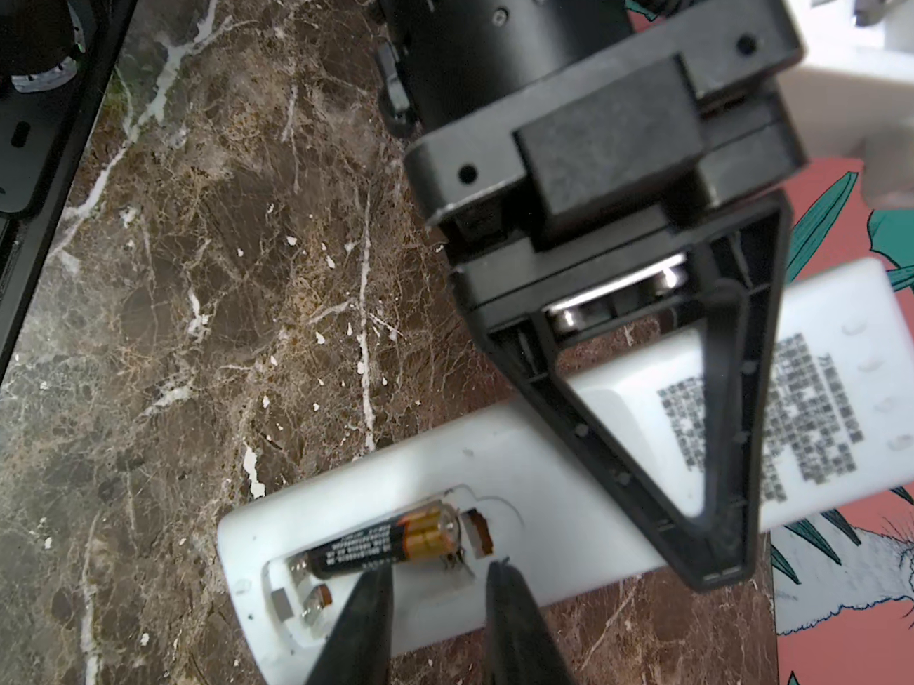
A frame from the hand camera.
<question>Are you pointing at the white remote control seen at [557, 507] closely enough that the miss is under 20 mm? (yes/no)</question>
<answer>No.</answer>
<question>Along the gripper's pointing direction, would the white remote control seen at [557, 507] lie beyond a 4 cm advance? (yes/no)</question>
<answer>No.</answer>
